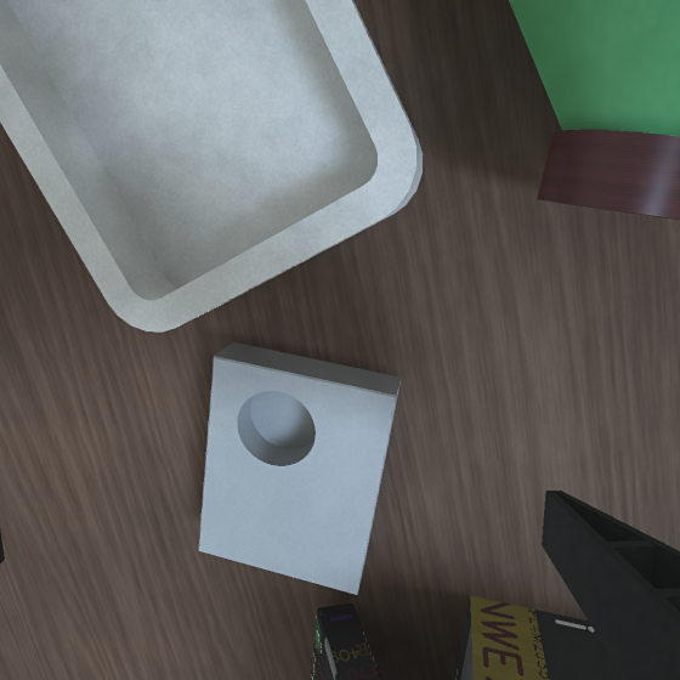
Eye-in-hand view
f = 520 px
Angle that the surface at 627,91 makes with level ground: 43 degrees
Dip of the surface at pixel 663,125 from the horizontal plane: 35 degrees
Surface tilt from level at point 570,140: 61 degrees
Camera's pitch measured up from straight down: 20 degrees
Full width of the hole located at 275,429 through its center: 24 millimeters
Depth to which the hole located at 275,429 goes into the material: 11 millimeters
